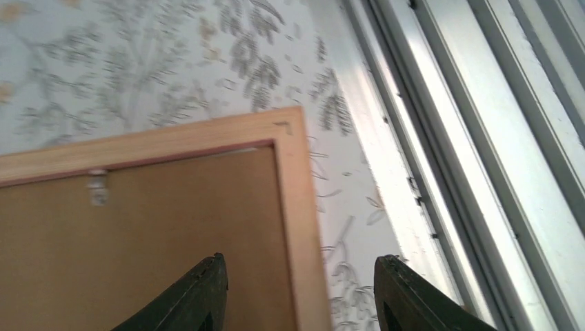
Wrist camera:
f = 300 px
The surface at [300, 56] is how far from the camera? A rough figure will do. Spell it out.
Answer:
One hundred seventy-three millimetres
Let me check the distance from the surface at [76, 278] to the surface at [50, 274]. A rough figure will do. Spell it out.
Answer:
Sixteen millimetres
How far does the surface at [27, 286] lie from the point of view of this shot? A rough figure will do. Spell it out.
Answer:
One hundred fifty-seven millimetres
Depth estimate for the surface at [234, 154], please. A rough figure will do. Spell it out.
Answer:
One hundred fifty-eight millimetres
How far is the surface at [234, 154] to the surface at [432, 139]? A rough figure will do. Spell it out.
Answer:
One hundred nine millimetres
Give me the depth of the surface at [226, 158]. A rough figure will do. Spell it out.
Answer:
One hundred fifty-eight millimetres
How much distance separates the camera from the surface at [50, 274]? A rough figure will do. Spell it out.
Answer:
One hundred fifty-seven millimetres
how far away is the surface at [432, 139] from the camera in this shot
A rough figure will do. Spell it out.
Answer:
One hundred sixty-six millimetres
